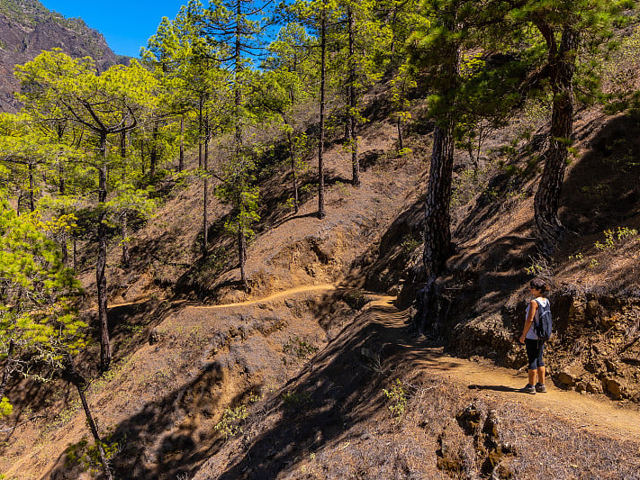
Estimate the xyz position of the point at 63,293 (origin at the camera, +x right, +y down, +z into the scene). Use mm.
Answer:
(-8637, 1788, 10161)

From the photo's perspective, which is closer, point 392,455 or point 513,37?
point 392,455

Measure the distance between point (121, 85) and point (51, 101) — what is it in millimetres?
3361

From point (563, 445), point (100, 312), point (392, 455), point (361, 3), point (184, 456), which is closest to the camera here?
point (563, 445)

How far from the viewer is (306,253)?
17373 millimetres

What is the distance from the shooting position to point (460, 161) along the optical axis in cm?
1921

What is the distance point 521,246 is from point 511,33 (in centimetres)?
527

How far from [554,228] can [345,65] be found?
16236 millimetres

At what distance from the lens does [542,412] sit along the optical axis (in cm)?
475

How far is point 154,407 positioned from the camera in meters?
12.5

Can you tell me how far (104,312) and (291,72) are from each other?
59.0ft

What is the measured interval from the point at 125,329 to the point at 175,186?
14467mm

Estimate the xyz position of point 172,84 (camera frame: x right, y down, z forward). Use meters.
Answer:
(-9.60, -10.10, 19.88)

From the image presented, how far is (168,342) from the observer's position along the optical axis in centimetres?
1444

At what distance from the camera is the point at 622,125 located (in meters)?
9.39

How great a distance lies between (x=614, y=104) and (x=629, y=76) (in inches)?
301

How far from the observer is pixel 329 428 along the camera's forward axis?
7.83 metres

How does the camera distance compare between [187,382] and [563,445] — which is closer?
[563,445]

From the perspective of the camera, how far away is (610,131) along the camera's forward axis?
9.58 meters

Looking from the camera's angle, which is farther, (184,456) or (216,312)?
(216,312)

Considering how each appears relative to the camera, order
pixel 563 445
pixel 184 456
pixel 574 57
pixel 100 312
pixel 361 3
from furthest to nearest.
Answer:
pixel 361 3 > pixel 100 312 > pixel 184 456 > pixel 574 57 > pixel 563 445

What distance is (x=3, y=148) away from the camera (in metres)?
10.7

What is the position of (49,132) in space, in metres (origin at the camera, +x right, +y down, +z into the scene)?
(-18.07, -7.16, 20.17)
